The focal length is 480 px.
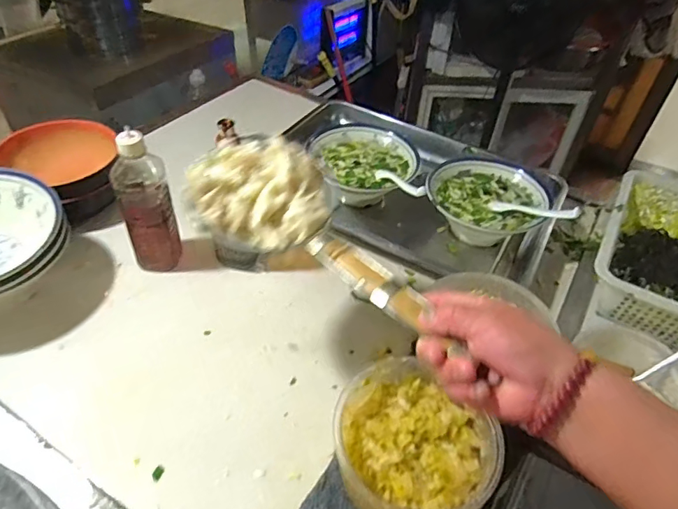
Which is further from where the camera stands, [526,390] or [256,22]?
[256,22]

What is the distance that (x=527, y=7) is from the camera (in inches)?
75.22

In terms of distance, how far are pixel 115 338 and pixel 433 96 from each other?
1.952m

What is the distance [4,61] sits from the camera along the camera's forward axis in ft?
5.844

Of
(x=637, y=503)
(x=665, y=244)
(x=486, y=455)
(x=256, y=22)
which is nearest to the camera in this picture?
(x=637, y=503)

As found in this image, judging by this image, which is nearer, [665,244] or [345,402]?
[345,402]

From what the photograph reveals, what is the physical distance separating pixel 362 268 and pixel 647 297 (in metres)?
0.430

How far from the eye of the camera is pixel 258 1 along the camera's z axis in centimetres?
254.2

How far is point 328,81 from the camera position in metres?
1.977

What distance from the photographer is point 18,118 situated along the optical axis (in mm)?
1874

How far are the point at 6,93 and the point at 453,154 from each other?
5.802ft

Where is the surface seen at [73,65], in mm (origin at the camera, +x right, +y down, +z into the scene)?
(-1011, -721, 1846)

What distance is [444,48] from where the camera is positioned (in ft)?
6.676

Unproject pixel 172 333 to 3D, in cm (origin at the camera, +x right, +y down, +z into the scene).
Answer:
(-22.2, 10.5, 64.5)

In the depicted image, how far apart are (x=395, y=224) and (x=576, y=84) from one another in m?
2.044

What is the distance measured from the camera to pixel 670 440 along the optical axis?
304 mm

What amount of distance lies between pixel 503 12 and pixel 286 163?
70.34 inches

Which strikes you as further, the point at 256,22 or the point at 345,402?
the point at 256,22

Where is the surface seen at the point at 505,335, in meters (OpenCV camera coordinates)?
(0.118, 0.058, 0.344)

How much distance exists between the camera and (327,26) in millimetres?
1908

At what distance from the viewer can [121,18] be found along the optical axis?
1811mm

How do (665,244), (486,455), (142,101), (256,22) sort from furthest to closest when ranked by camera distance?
(256,22)
(142,101)
(665,244)
(486,455)

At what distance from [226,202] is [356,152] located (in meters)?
0.457
